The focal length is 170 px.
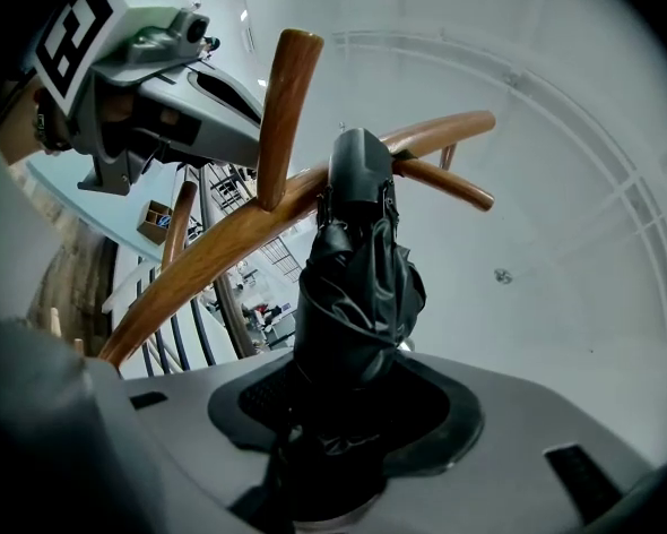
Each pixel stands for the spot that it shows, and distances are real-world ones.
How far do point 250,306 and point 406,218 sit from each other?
20.774ft

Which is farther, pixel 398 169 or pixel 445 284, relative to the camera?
pixel 445 284

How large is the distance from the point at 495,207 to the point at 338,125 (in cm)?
299.7

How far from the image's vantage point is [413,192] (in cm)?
267.7

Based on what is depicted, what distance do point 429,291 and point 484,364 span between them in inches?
76.38

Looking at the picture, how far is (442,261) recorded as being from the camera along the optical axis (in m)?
2.85

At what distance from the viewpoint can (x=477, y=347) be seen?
2563 mm

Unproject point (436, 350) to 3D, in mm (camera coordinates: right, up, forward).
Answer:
(2765, -2268, 3913)

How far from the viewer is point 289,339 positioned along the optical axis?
6755mm

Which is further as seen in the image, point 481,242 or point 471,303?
point 471,303

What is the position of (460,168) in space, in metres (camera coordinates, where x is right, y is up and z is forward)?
(1.595, 1.255, 1.655)

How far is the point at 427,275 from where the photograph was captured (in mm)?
3461

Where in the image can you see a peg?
(284, 114)

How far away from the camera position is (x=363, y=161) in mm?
87

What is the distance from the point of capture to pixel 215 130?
0.07 metres

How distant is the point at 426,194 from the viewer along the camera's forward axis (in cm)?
242.0

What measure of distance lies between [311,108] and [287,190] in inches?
151.73

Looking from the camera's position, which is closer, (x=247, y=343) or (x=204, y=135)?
(x=204, y=135)
